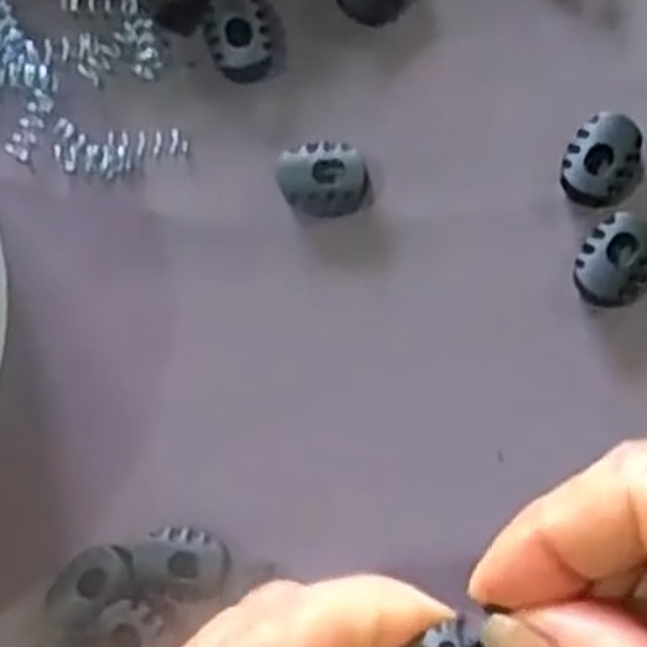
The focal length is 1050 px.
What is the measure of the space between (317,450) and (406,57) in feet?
0.335

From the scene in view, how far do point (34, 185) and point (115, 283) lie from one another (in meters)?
0.035

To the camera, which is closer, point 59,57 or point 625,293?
point 625,293

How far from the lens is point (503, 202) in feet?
0.851

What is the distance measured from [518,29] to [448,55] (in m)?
0.019

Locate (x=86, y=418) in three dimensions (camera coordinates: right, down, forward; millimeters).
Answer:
(-59, 24, 265)

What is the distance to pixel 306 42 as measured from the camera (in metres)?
0.275

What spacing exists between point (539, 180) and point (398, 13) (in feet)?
0.185

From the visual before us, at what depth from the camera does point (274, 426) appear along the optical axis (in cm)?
26.3

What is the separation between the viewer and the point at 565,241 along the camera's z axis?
0.256 m

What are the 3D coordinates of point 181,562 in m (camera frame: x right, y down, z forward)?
(-0.034, 0.057, 0.252)

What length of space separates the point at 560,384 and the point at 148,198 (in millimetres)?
114

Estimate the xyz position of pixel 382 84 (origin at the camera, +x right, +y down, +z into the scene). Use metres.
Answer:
(0.015, -0.061, 0.269)

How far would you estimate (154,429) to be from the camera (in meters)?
0.265

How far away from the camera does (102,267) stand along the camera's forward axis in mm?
267

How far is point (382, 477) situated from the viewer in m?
0.258

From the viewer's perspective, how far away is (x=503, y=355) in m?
0.257

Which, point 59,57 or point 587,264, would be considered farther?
point 59,57

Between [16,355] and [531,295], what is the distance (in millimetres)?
129

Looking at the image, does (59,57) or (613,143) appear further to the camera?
(59,57)

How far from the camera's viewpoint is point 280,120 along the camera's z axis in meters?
0.273
